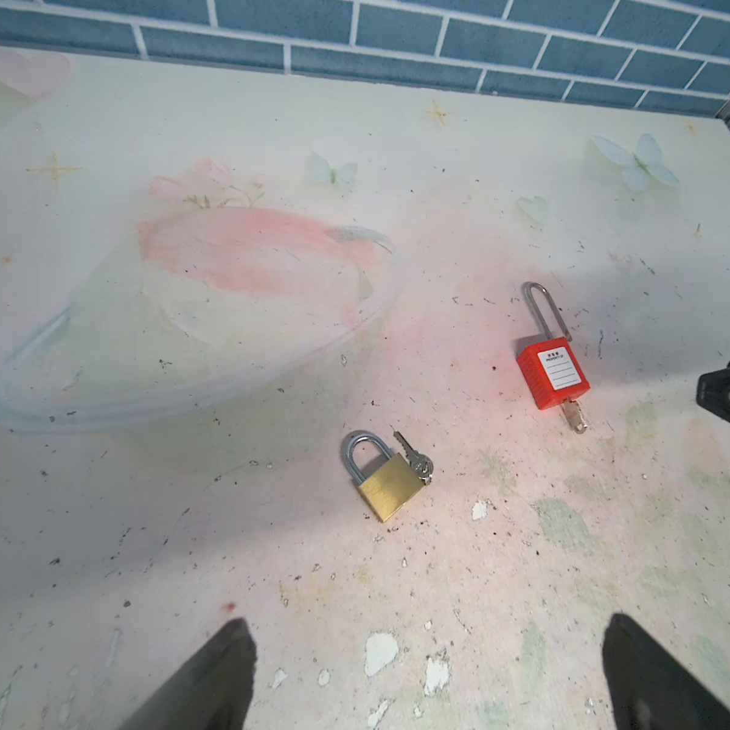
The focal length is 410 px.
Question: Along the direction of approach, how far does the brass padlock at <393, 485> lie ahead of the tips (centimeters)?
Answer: About 15.0 cm along the axis.

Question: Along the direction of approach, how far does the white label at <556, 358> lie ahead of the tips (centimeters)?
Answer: About 23.6 cm along the axis.

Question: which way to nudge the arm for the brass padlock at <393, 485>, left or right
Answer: Left, I think.

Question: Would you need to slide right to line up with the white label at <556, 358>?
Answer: Yes

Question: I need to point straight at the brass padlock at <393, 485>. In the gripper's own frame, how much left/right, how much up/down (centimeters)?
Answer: You'd move 1.7 cm to the left and 7.6 cm down.

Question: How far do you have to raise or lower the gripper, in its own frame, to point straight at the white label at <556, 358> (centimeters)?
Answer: The up/down offset of the white label at <556, 358> from the tool axis, in the end effector's frame, is 3.0 cm down.

